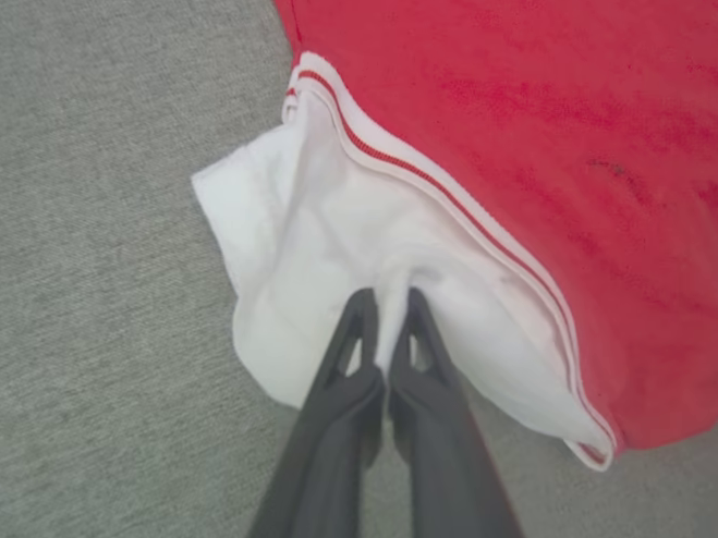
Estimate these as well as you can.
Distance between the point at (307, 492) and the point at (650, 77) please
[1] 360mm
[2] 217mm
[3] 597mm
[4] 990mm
[2] 217mm
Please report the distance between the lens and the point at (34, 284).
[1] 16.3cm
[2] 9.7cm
[1] 16.3cm
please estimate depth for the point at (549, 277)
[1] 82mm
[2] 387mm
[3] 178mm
[3] 178mm
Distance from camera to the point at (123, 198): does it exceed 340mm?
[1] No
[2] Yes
[1] No
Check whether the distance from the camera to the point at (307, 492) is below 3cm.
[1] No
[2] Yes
[1] No
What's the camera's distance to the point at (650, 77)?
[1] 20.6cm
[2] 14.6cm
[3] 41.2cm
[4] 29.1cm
[1] 20.6cm
